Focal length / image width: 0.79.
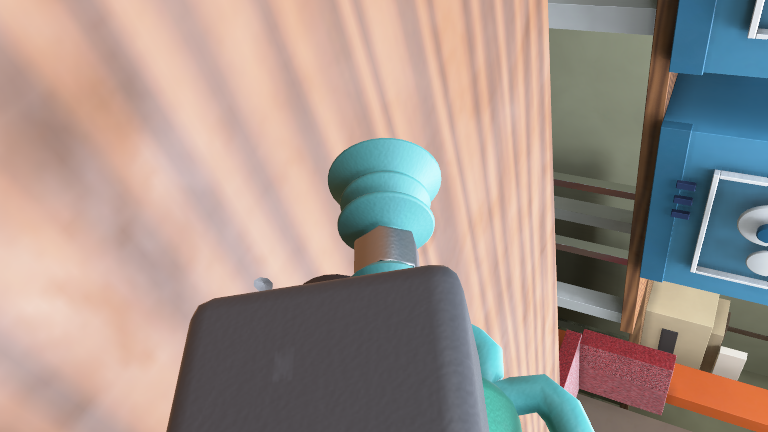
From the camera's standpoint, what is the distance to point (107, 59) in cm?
12.5

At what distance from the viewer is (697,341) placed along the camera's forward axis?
3.15 metres

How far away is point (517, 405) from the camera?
0.09m

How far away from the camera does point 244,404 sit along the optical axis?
61mm

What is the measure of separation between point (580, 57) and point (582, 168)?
2.478ft

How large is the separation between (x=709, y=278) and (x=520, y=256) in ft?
4.44

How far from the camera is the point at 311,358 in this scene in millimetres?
62

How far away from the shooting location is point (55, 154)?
0.391 ft

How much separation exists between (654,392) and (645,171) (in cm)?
180.4

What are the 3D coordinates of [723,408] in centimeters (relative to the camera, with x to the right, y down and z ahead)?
(153.7, 87.1, 277.9)

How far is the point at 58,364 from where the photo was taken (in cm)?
13.0

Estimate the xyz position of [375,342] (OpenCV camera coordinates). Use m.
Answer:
(-0.001, 0.013, 0.062)

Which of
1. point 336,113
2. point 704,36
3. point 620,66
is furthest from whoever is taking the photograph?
point 620,66

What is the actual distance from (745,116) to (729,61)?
0.20m

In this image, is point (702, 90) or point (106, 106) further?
point (702, 90)

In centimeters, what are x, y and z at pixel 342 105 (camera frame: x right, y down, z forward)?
(-1.4, -3.7, 20.5)

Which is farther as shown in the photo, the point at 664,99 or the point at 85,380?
the point at 664,99

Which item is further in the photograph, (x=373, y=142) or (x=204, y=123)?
(x=204, y=123)

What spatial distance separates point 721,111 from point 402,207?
4.549ft

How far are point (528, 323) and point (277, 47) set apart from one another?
1.393 feet

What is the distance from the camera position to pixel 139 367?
150 mm

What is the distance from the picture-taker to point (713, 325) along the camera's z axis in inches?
122.49

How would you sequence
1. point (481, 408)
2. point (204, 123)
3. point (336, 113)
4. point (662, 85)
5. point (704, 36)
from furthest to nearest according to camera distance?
point (662, 85)
point (704, 36)
point (336, 113)
point (204, 123)
point (481, 408)
